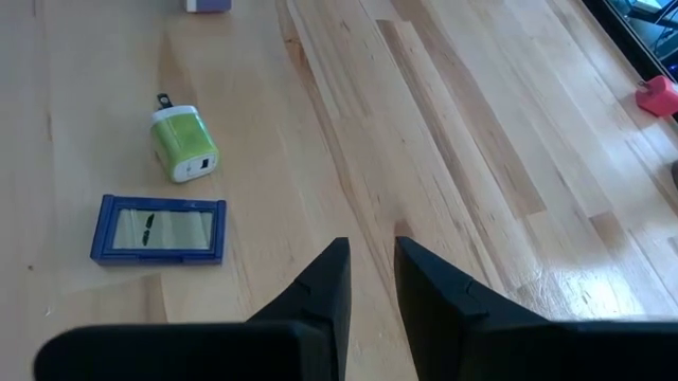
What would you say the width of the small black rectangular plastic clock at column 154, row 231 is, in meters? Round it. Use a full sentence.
A gripper closing on the small black rectangular plastic clock at column 154, row 231 needs an opening of about 0.04 meters.
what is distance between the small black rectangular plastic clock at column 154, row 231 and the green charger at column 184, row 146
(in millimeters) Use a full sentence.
The 3D distance between the small black rectangular plastic clock at column 154, row 231 and the green charger at column 184, row 146 comes to 49 millimeters.
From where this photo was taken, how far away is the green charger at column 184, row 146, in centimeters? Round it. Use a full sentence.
The green charger at column 184, row 146 lies at roughly 19 centimeters from the camera.
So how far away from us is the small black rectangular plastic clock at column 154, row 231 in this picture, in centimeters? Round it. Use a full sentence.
The small black rectangular plastic clock at column 154, row 231 is at a depth of 18 centimeters.
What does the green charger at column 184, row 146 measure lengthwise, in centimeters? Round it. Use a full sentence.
The overall length of the green charger at column 184, row 146 works out to 5 centimeters.
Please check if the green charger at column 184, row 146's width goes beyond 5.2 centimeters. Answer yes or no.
no
